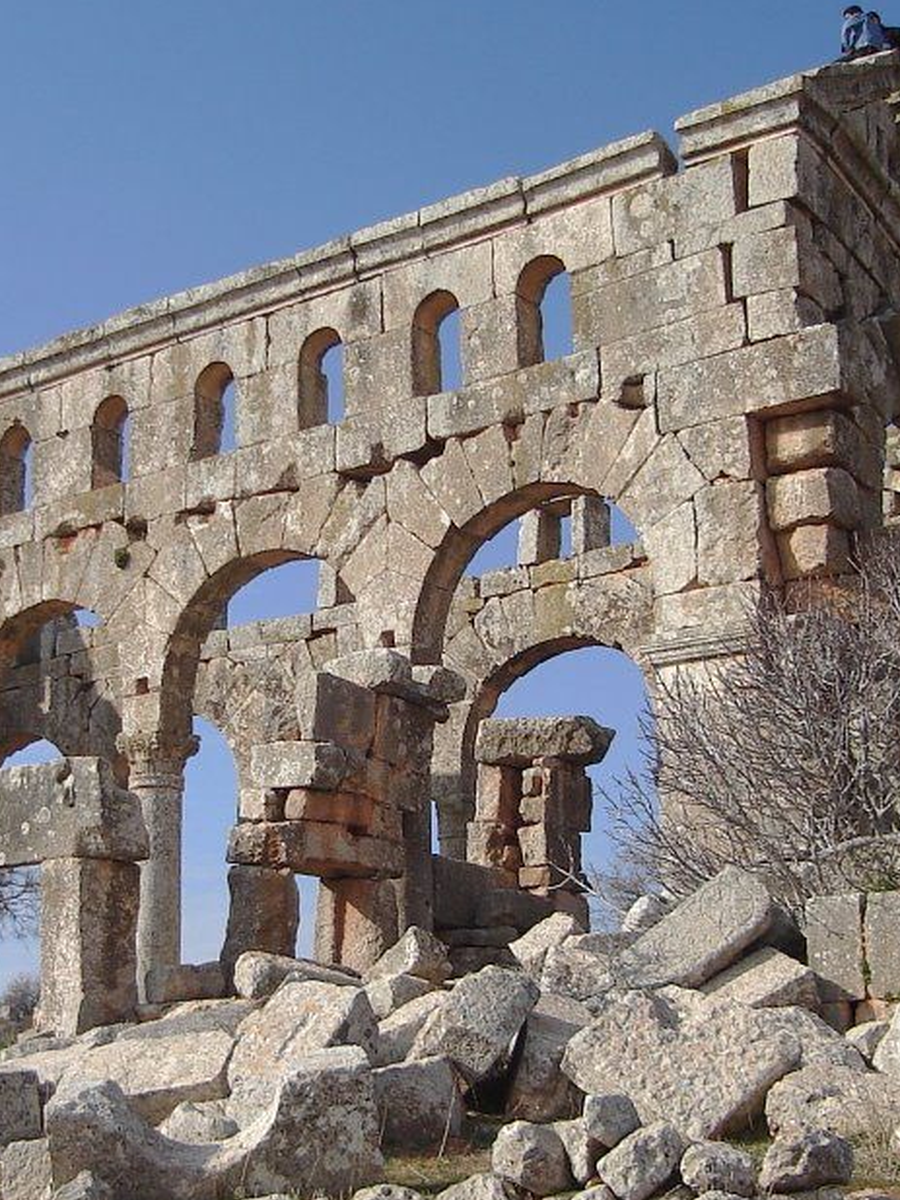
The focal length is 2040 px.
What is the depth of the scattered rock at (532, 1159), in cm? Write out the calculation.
Endpoints: (490, 1161), (571, 1162)
Actual size ≈ 24.4 cm
Size in pixels = sqrt((571 - 490)^2 + (1162 - 1161)^2) = 81 px
Distance from the camera = focal length * actual size / size in pixels = 2040 * 24.4 / 81 = 614.5 cm
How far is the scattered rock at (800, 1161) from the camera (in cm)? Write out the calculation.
Endpoints: (758, 1171), (853, 1159)
Actual size ≈ 28.0 cm
Size in pixels = sqrt((853 - 758)^2 + (1171 - 1159)^2) = 96 px
Distance from the camera = focal length * actual size / size in pixels = 2040 * 28.0 / 96 = 595.0 cm
